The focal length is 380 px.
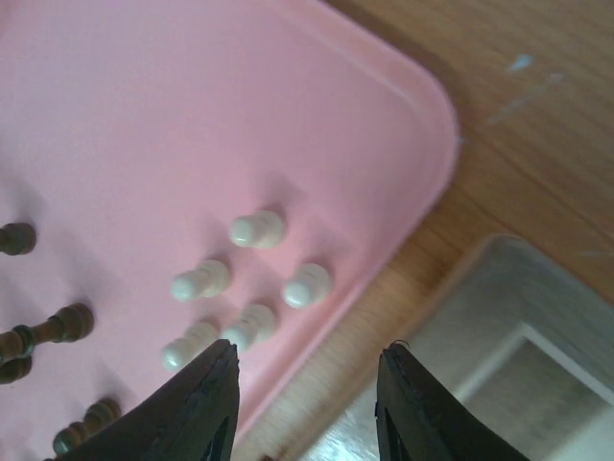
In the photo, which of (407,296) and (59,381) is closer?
(407,296)

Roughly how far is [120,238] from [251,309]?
0.241 feet

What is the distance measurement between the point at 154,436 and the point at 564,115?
15.6 cm

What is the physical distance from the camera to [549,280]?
0.11 metres

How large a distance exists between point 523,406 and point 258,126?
5.49 inches

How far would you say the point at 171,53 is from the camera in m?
0.17

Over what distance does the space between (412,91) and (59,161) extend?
0.17 m

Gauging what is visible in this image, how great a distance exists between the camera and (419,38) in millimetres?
144

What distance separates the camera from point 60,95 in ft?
0.59

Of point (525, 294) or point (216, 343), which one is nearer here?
point (216, 343)

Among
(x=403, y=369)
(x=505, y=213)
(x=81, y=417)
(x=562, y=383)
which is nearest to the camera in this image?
(x=403, y=369)

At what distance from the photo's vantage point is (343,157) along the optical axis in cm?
15.0

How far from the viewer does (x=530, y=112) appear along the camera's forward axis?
0.14 metres

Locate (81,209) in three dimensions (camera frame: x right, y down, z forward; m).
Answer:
(-0.110, -0.010, 0.181)

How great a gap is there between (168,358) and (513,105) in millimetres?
160

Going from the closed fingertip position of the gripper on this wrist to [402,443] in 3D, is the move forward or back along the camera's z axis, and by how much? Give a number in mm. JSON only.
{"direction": "back", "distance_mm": 20}

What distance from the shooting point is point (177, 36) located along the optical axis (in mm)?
165

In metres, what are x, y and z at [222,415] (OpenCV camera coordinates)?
(-0.018, 0.039, 0.079)

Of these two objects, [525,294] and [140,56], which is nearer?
[525,294]

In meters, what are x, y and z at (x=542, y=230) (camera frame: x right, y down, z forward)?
(0.086, 0.000, 0.136)

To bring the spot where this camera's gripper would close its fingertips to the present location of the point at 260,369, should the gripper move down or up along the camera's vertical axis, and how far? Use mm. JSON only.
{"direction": "down", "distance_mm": 26}

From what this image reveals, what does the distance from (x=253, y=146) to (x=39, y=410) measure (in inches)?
6.97

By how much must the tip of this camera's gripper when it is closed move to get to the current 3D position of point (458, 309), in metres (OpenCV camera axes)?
(0.048, -0.008, 0.026)

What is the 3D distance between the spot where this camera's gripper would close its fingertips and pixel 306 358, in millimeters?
68

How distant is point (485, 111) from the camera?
139mm

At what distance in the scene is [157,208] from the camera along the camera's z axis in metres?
0.17

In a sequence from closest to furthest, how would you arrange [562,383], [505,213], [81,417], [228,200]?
[562,383]
[505,213]
[228,200]
[81,417]
